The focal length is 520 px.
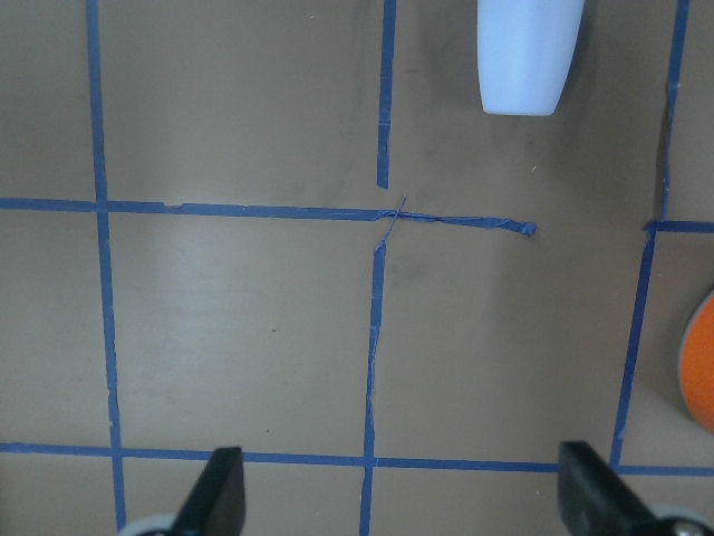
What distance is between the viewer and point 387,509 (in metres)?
0.508

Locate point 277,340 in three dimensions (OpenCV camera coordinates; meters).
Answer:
(-0.074, 0.064, 0.474)

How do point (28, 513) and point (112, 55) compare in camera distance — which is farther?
point (28, 513)

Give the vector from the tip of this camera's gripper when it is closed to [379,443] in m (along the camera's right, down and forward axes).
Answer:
(0.008, 0.108, 0.334)

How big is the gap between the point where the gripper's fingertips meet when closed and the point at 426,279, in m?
0.310

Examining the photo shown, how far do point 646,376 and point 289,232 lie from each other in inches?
13.94

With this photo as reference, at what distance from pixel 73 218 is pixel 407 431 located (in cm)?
35.9

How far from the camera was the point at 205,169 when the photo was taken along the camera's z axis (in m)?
0.445

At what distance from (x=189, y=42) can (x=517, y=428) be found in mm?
448

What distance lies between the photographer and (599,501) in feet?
0.396

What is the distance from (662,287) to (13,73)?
23.16 inches

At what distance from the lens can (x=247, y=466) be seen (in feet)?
1.640

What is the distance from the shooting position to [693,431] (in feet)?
1.606

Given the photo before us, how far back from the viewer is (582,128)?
1.433ft

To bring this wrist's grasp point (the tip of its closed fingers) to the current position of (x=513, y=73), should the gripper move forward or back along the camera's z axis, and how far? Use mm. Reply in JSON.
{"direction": "forward", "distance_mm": 213}

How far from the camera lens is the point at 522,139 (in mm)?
439

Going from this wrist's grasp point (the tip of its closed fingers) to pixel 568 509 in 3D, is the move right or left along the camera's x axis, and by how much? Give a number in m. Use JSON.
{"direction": "right", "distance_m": 0.045}

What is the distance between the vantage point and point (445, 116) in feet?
1.428

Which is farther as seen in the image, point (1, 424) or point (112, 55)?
point (1, 424)

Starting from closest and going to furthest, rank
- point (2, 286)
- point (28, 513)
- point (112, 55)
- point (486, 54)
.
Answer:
point (486, 54), point (112, 55), point (2, 286), point (28, 513)

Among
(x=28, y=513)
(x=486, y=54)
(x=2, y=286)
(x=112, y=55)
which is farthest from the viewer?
(x=28, y=513)

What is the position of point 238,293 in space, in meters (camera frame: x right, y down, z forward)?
(-0.108, 0.021, 0.466)

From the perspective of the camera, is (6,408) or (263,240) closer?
(263,240)

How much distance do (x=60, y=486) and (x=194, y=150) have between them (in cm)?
35.5

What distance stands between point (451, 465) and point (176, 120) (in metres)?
0.401

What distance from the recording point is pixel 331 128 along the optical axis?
437mm

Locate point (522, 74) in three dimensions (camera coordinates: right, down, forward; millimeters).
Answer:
(118, -140, 372)
